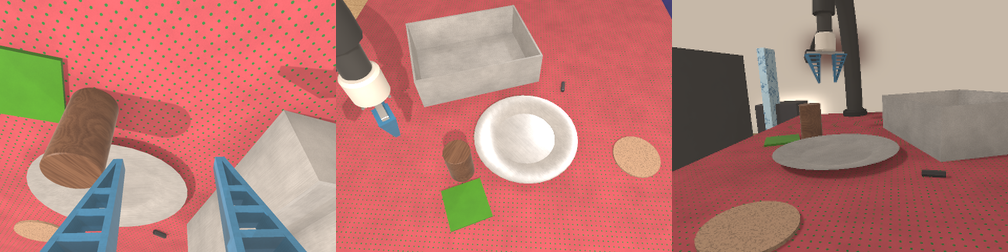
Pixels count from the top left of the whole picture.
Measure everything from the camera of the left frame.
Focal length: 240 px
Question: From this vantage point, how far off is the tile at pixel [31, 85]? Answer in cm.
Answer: around 23.6 cm

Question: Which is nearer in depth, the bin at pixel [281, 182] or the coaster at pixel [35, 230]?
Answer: the bin

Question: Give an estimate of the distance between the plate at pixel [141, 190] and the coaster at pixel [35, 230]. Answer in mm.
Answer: around 272 mm

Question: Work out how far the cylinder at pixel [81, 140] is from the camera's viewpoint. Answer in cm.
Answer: around 19.5 cm

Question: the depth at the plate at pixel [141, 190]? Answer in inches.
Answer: around 14.8 in

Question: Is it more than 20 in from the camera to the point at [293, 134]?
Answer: no

